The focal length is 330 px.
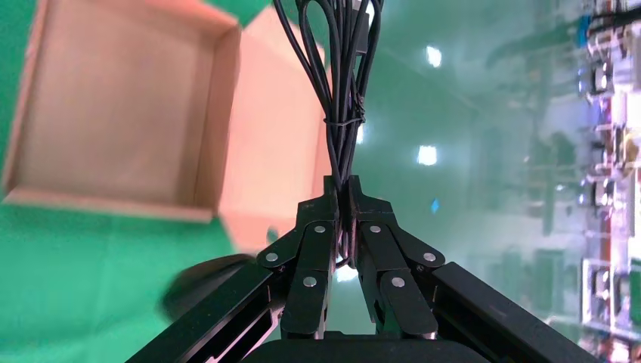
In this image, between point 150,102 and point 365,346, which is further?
point 150,102

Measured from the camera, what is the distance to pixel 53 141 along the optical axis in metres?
0.277

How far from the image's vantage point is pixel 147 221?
0.329 m

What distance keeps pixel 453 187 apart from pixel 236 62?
1.780ft

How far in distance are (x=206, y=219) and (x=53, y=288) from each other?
143 millimetres

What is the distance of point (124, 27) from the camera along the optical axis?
0.310 meters

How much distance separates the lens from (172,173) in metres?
0.340

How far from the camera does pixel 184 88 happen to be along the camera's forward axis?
348mm

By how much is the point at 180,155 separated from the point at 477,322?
1.082 feet

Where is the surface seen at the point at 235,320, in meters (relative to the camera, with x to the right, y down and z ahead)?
(-0.022, 0.034, 0.083)

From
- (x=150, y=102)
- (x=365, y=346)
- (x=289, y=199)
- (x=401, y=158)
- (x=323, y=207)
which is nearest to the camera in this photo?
(x=365, y=346)

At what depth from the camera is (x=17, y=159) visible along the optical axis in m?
0.263

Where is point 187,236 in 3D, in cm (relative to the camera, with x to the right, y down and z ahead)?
(-14.5, 5.5, 35.4)

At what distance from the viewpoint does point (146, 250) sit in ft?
1.080

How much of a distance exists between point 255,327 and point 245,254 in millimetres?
317

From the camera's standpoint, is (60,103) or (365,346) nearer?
(365,346)

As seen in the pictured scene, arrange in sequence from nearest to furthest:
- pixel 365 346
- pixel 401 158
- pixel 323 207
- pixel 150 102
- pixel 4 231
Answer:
1. pixel 365 346
2. pixel 323 207
3. pixel 4 231
4. pixel 150 102
5. pixel 401 158

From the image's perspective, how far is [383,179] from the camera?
566 millimetres

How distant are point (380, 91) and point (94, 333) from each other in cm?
49.9

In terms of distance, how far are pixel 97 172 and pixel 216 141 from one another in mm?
114

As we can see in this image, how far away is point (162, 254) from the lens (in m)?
0.339

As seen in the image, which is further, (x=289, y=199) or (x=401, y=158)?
(x=401, y=158)

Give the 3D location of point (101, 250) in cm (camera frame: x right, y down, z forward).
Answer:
(-20.6, 6.1, 30.4)
